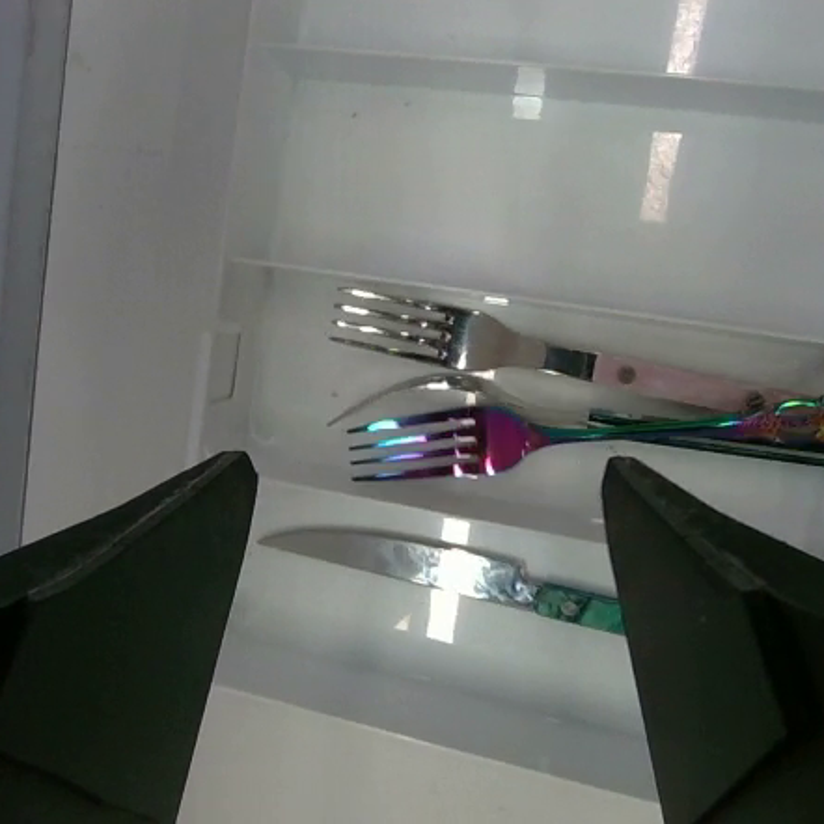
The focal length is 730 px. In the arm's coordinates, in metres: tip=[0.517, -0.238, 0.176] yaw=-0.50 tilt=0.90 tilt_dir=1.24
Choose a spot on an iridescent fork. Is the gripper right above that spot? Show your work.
Iridescent fork: pixel (461, 442)
Spot straight below the gripper: (510, 434)
Error right in the image ≈ -0.019 m
Error up in the image ≈ -0.003 m
Image right, in the arm's axes = (cos(yaw), sin(yaw)) = (cos(-0.50), sin(-0.50)) = (0.878, -0.479)
Image up, in the arm's axes = (-sin(yaw), cos(yaw)) = (0.479, 0.878)
Move = error right * image right + error up * image up = -0.019 * (0.878, -0.479) + (-0.003) * (0.479, 0.878) = (-0.018, 0.006) m
Goal = tip + move = (0.517, -0.238) + (-0.018, 0.006) = (0.499, -0.232) m
Length of the move = sqrt((-0.018)^2 + 0.006^2) = 0.019 m
Lined up (within 0.02 m)? 0.019 < 0.02, so yes
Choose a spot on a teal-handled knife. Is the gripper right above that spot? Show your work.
Teal-handled knife: pixel (424, 562)
Spot straight below the gripper: (510, 434)
Error right in the image ≈ -0.036 m
Error up in the image ≈ -0.053 m
Image right, in the arm's axes = (cos(yaw), sin(yaw)) = (cos(-0.50), sin(-0.50)) = (0.878, -0.479)
Image up, in the arm's axes = (-sin(yaw), cos(yaw)) = (0.479, 0.878)
Move = error right * image right + error up * image up = -0.036 * (0.878, -0.479) + (-0.053) * (0.479, 0.878) = (-0.057, -0.029) m
Goal = tip + move = (0.517, -0.238) + (-0.057, -0.029) = (0.460, -0.267) m
Length of the move = sqrt((-0.057)^2 + (-0.029)^2) = 0.064 m
Lined up (within 0.02 m)? 0.064 >= 0.02, so no
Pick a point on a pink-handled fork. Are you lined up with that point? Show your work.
Pink-handled fork: pixel (498, 349)
Spot straight below the gripper: (510, 434)
Error right in the image ≈ -0.005 m
Error up in the image ≈ 0.032 m
Image right, in the arm's axes = (cos(yaw), sin(yaw)) = (cos(-0.50), sin(-0.50)) = (0.878, -0.479)
Image up, in the arm's axes = (-sin(yaw), cos(yaw)) = (0.479, 0.878)
Move = error right * image right + error up * image up = -0.005 * (0.878, -0.479) + 0.032 * (0.479, 0.878) = (0.011, 0.030) m
Goal = tip + move = (0.517, -0.238) + (0.011, 0.030) = (0.528, -0.208) m
Length of the move = sqrt(0.011^2 + 0.030^2) = 0.032 m
Lined up (within 0.02 m)? 0.032 >= 0.02, so no
